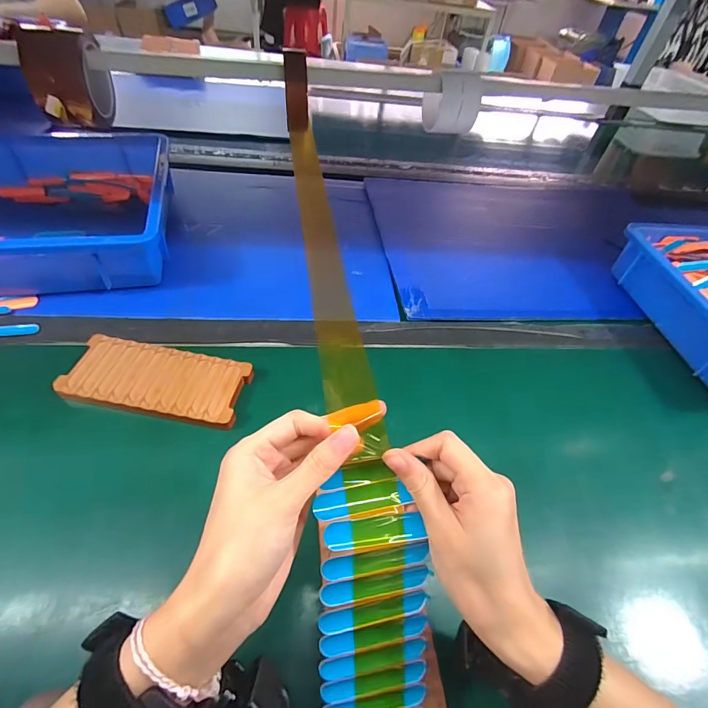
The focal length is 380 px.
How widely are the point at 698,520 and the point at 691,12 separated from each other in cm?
208.7

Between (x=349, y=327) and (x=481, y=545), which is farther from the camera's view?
(x=349, y=327)

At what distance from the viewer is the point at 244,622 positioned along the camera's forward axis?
176mm

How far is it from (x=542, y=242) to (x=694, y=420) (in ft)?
1.163

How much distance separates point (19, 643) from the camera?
0.836 ft

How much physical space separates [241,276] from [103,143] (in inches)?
13.42

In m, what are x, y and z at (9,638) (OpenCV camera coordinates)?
(-0.234, 0.193, 0.256)

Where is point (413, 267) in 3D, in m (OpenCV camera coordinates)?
(0.090, -0.130, 0.567)

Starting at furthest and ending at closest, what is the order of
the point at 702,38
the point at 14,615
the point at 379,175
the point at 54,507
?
the point at 702,38
the point at 379,175
the point at 54,507
the point at 14,615

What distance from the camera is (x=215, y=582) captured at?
0.539 feet

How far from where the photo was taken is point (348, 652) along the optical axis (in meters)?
0.209

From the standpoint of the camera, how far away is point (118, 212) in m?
0.579

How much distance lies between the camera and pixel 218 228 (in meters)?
0.582

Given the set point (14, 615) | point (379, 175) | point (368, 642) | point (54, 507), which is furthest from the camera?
point (379, 175)

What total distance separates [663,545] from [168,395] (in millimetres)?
492

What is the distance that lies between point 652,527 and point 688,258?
389 millimetres

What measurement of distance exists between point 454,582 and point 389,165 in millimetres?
790

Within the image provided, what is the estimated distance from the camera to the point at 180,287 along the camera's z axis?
1.606 feet

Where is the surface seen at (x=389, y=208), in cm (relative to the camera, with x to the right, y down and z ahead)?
(6.2, -25.4, 65.9)

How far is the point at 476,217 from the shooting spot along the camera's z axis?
693 mm

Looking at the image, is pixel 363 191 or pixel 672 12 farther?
pixel 672 12

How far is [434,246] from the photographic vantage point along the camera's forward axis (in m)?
0.622

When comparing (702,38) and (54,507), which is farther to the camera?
(702,38)
